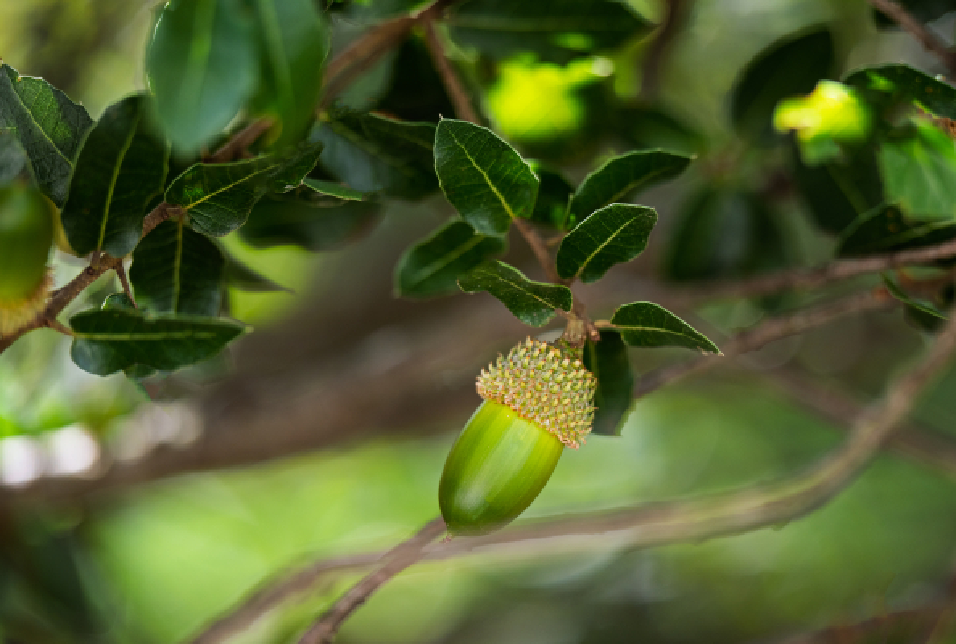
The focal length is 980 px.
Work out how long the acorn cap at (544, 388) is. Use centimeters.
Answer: 2 cm
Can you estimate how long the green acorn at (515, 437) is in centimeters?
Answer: 3 cm
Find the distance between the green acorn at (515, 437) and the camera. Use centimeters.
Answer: 15 cm
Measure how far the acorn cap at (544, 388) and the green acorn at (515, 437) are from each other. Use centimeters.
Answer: 1 cm
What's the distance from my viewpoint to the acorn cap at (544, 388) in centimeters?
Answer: 15 cm
